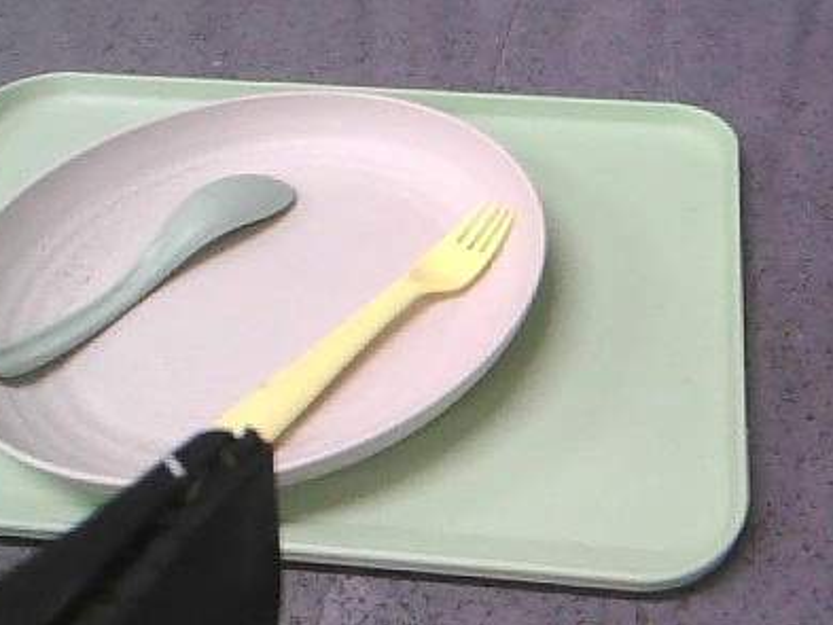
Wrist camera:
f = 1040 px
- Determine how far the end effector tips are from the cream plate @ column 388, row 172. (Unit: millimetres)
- 374 mm.
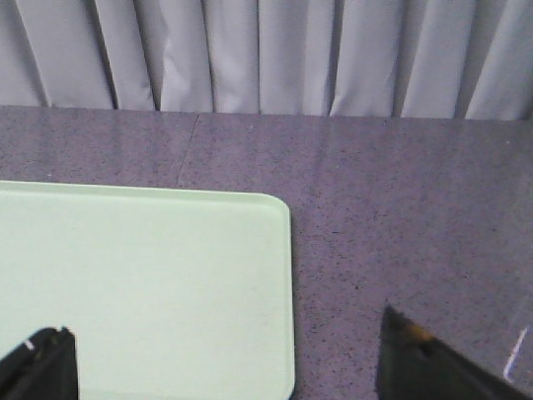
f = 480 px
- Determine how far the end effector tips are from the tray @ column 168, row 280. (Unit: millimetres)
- 312 mm.
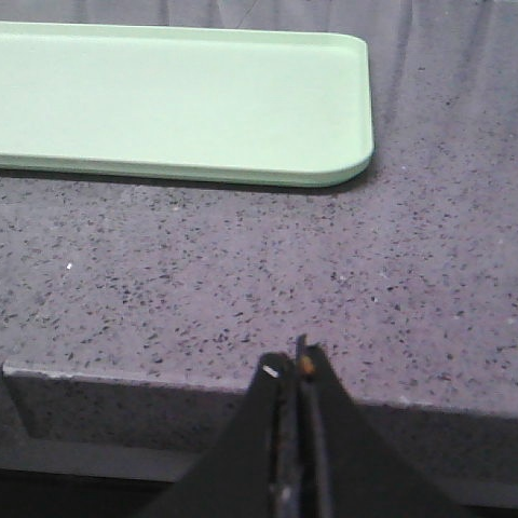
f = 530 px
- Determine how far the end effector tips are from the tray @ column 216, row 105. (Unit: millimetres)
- 285 mm.
